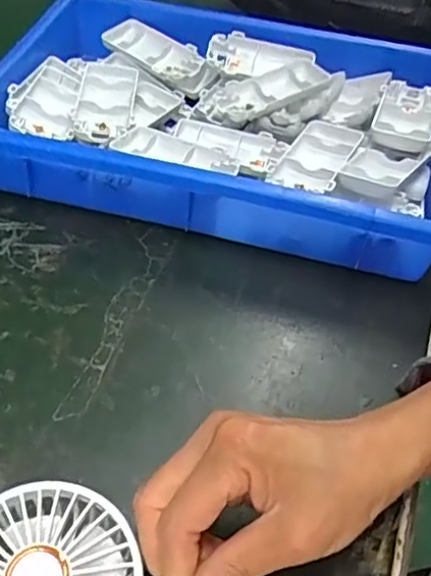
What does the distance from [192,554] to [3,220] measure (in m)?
0.309

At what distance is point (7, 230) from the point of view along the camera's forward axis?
18.20 inches

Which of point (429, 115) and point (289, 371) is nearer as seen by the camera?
point (289, 371)

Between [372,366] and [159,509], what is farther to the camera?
[372,366]

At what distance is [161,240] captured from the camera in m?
0.469

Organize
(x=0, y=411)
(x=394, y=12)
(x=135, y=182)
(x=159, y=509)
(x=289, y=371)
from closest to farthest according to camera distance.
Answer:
(x=159, y=509), (x=0, y=411), (x=289, y=371), (x=135, y=182), (x=394, y=12)

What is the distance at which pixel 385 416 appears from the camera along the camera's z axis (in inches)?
11.68

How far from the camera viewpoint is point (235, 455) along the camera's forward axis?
0.254 m

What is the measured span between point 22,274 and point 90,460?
15.5 centimetres

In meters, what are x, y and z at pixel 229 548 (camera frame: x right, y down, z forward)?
(0.006, 0.108, 0.259)

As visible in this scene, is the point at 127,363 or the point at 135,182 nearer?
the point at 127,363

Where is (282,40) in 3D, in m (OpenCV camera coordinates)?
(0.061, -0.228, 0.587)

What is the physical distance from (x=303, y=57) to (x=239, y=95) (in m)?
0.073

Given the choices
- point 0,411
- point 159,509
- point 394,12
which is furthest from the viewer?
point 394,12

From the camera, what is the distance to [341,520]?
26.0cm

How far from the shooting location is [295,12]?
67.2 cm

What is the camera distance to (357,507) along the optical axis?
0.262 meters

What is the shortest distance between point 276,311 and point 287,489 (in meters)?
0.193

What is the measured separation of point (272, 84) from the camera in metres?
0.553

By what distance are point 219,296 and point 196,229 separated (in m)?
0.059

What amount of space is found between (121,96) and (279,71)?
0.144 metres

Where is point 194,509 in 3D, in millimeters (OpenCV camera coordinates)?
(-9, 90, 253)

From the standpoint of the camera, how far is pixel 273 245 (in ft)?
1.524
